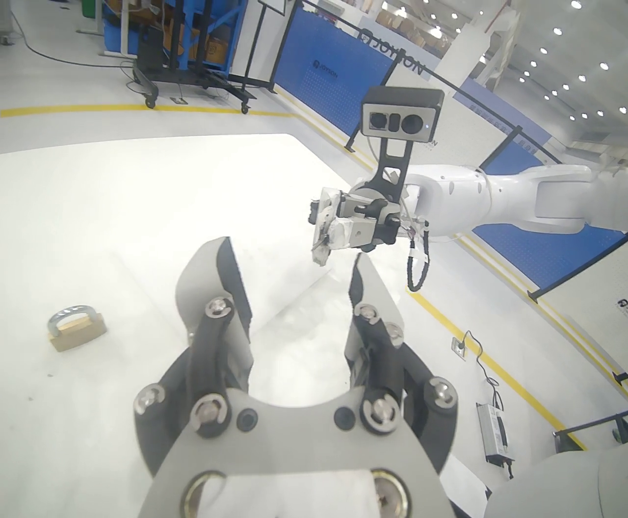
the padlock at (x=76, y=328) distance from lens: 0.7 ft
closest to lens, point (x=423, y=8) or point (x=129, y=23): Point (x=129, y=23)
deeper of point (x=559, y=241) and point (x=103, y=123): Point (x=559, y=241)
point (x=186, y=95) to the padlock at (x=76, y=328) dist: 9.1 ft
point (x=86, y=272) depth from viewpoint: 0.9 ft
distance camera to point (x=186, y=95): 7.3 ft
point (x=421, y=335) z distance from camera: 5.0 ft
